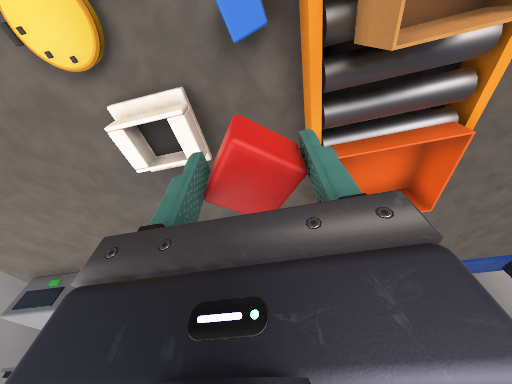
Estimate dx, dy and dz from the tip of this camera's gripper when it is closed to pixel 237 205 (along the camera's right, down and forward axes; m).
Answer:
(-0.009, 0.040, -0.019)

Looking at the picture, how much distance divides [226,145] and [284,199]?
0.171 ft

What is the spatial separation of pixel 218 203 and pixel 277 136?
61 mm

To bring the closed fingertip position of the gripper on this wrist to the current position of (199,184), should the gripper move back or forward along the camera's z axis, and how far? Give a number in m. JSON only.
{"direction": "back", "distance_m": 0.018}

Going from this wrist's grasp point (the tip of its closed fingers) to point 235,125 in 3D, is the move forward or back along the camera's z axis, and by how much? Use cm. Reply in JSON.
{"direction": "back", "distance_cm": 3.6}

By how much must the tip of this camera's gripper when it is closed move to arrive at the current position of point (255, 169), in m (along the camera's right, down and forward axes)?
(0.003, 0.017, -0.038)

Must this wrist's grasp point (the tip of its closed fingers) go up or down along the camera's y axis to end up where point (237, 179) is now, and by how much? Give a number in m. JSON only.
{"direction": "down", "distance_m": 0.023}

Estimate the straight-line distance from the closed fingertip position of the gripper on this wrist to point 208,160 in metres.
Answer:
0.27

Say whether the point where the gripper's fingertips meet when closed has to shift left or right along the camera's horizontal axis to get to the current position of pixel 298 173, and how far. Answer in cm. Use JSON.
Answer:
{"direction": "right", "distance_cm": 2.8}

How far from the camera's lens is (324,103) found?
0.31 meters

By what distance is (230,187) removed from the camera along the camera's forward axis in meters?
0.12

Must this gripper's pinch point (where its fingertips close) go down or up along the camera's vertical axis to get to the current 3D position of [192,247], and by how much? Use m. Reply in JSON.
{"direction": "down", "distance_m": 0.049}

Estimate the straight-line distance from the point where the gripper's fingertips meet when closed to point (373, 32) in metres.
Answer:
0.20

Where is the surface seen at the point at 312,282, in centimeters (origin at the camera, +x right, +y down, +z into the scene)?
(1.4, 2.2, 4.6)

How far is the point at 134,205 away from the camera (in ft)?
1.66

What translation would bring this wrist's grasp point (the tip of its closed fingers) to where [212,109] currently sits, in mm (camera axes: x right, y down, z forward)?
(-76, -119, 199)

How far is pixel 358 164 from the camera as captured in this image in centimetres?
41.6

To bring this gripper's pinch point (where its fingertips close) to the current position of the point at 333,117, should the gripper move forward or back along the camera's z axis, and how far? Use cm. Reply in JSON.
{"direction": "forward", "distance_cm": 16.4}

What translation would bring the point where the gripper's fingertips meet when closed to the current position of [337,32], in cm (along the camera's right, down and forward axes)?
(10.7, -17.2, 9.5)

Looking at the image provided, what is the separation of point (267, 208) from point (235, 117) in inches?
2.50
